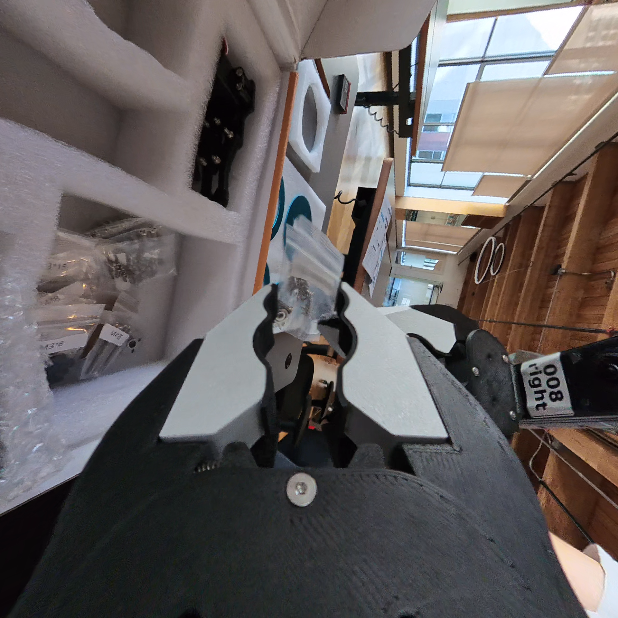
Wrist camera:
<question>Say the depth of the spot at [587, 522].</question>
<answer>2.94 m</answer>
<question>Camera distance of the spot at [329, 385]?</question>
<answer>3.29 m</answer>
<question>the depth at the spot at [346, 359]?</question>
<answer>0.09 m</answer>
<question>Is it more than 0.26 m from the camera to the spot at [331, 275]?</question>
<answer>No</answer>
<question>Along the viewing direction, how far away is the spot at [324, 402]?</question>
<answer>2.83 m</answer>
<question>For this image, determine the depth of the spot at [580, 284].</question>
<answer>3.99 m</answer>
<question>How far away does the spot at [587, 188] sit from the point where this was shot?</question>
<answer>3.98 m</answer>
